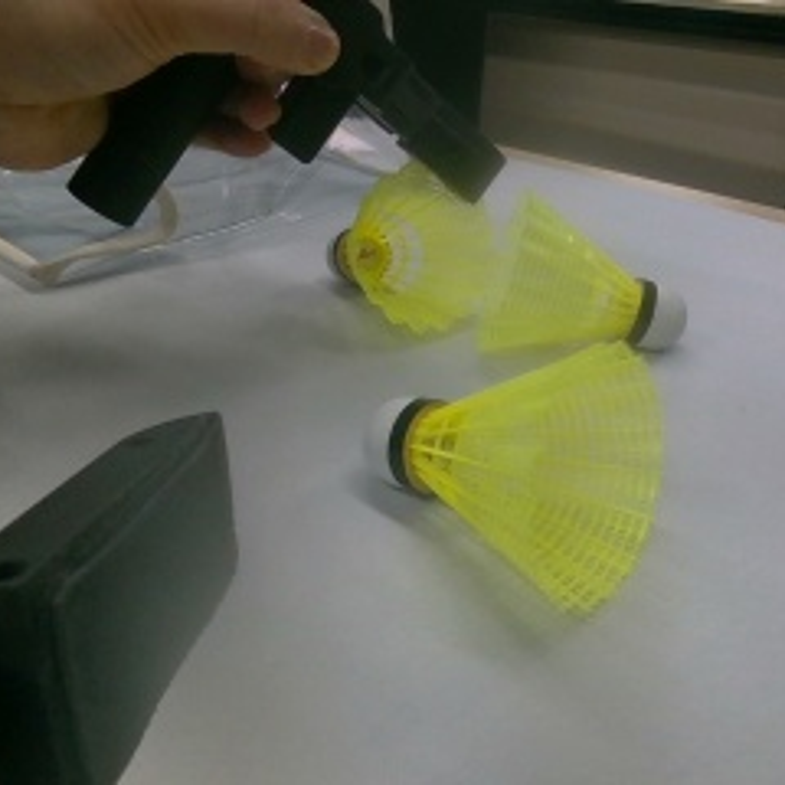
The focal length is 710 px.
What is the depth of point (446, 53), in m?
1.346
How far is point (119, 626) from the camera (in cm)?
6.3
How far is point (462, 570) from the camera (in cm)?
18.4
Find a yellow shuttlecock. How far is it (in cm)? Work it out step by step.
Pixel: (560, 462)
Edge pixels: (476, 529), (612, 345)
Size in the image = sqrt((612 - 476)^2 + (529 - 345)^2) = 229 px
Real size: about 5.7 cm
Distance = focal length * real size / size in the image = 710 * 5.7 / 229 = 17.7 cm
